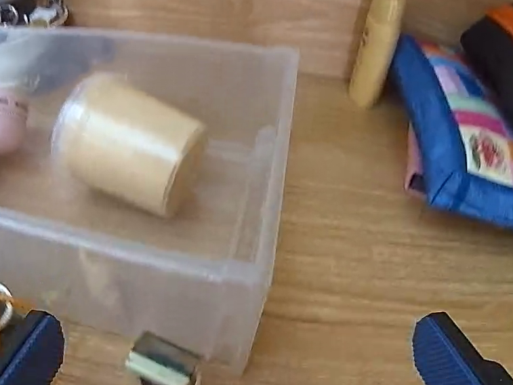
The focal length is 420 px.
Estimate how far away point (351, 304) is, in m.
0.207
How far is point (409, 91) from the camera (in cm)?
27.8
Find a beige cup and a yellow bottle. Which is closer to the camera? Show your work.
Beige cup: pixel (131, 146), depth ~ 19.5 cm
Yellow bottle: pixel (387, 8), depth ~ 28.0 cm
Compare the depths: 19.5 < 28.0
Closer to the camera: beige cup
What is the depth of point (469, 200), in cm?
20.7
